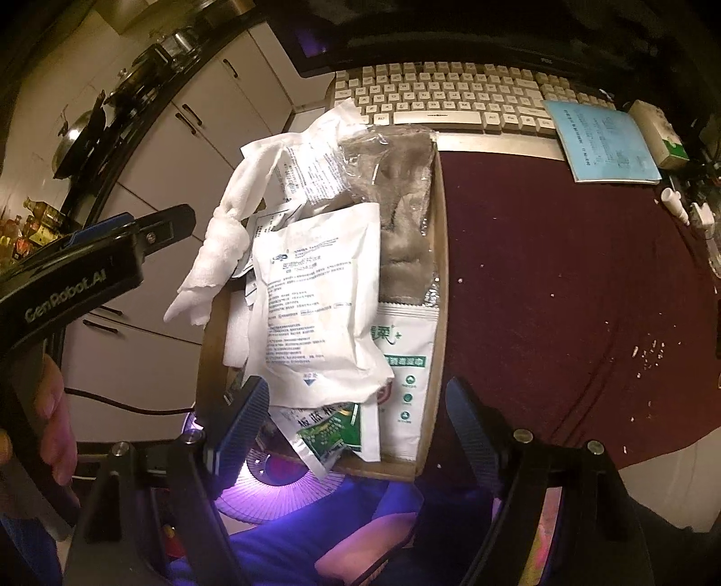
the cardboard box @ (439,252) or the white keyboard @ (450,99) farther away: white keyboard
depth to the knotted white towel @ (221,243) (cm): 23
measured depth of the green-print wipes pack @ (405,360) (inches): 8
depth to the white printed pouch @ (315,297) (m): 0.20
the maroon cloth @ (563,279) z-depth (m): 0.22
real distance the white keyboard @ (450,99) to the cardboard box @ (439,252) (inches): 10
